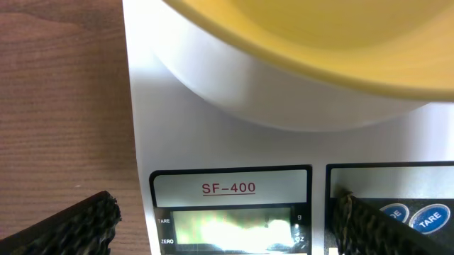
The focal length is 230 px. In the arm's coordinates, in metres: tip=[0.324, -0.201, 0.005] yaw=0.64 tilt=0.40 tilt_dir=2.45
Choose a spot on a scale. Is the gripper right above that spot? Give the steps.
Scale: at (270, 170)
Spot straight below the gripper: (227, 206)
Gap right in the picture ≈ 0.018 m
Gap up in the picture ≈ 0.017 m
Picture right, in the arm's axes = (cos(yaw), sin(yaw)) = (cos(0.64), sin(0.64)) = (0.802, 0.597)
Picture up, in the arm's axes = (-sin(yaw), cos(yaw)) = (-0.597, 0.802)
Move = gap right × picture right + gap up × picture up = 0.018 × (0.802, 0.597) + 0.017 × (-0.597, 0.802) = (0.004, 0.024) m
Goal = tip + move = (0.324, -0.201) + (0.004, 0.024) = (0.328, -0.177) m
Length of the move = √(0.004² + 0.024²) = 0.024 m
Lined up (within 0.02 m)? 0.024 ≥ 0.02, so no
